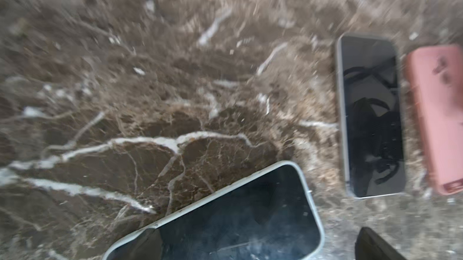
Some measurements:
<question>Quick one: lateral offset from the jaws to the pink phone case near [436, 72]?</question>
<answer>Right by 21.0 cm</answer>
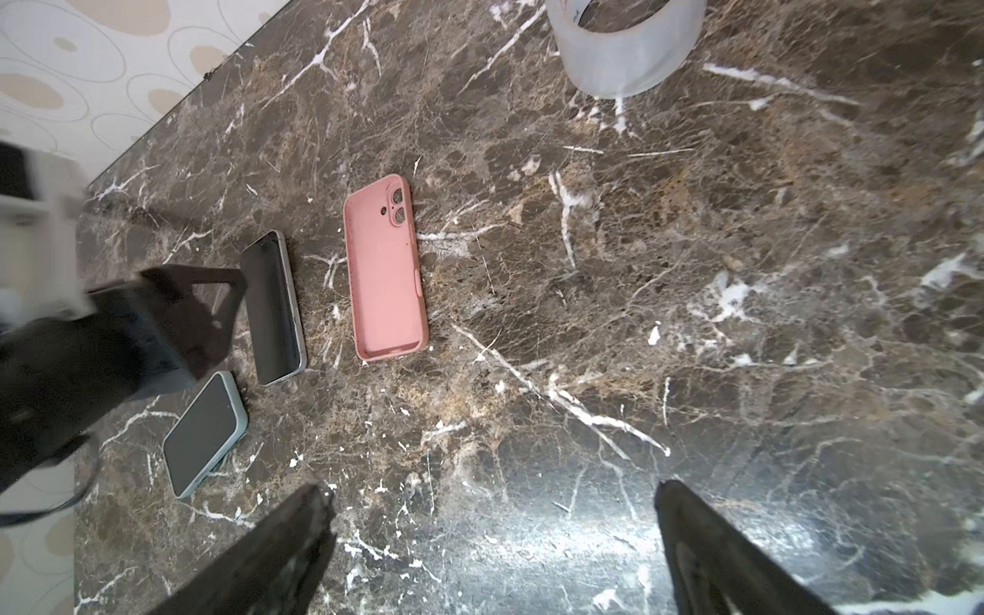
<question>Quick one: lateral offset from the jaws to the pink case near [381, 242]?</question>
<answer>Left by 9.8 cm</answer>
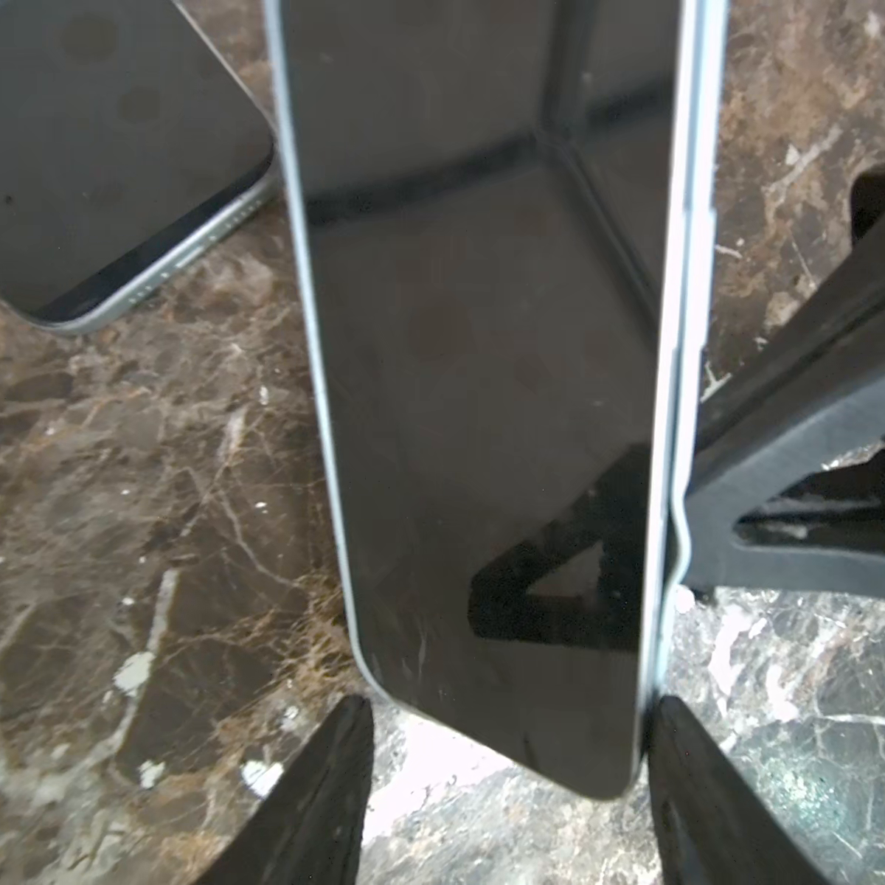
<question>Quick one: lateral offset from the jaws to the phone near [64, 130]?</question>
<answer>Left by 9.7 cm</answer>
